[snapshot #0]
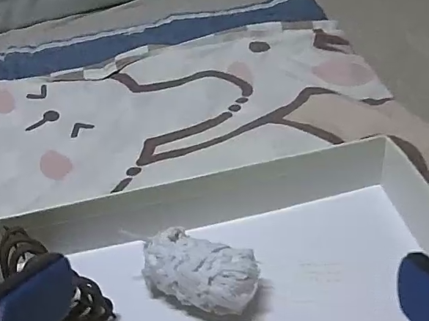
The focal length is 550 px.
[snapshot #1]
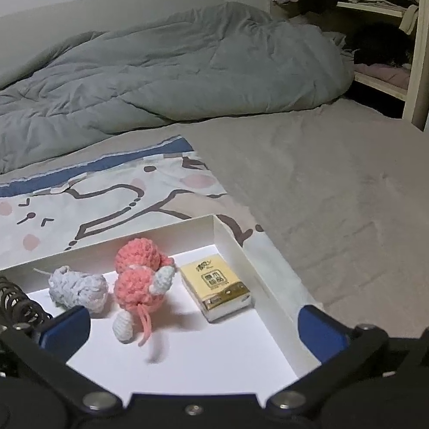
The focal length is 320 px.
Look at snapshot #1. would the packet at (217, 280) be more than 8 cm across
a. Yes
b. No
b
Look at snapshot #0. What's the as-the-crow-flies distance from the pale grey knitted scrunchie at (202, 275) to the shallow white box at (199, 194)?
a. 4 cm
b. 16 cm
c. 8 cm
c
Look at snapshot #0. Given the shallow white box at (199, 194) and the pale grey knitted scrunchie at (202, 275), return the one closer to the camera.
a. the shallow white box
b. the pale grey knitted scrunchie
b
